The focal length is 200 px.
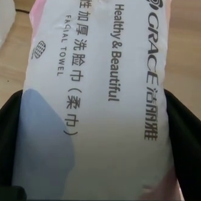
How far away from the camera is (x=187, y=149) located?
0.289ft

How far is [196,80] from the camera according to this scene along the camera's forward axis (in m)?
0.422

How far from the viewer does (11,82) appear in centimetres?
39.1

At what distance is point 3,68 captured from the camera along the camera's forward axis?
41.3 centimetres

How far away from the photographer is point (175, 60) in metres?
0.457

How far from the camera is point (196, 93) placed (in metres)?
0.402

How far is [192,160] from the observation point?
0.084 m

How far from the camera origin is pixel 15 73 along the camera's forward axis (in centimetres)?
40.4
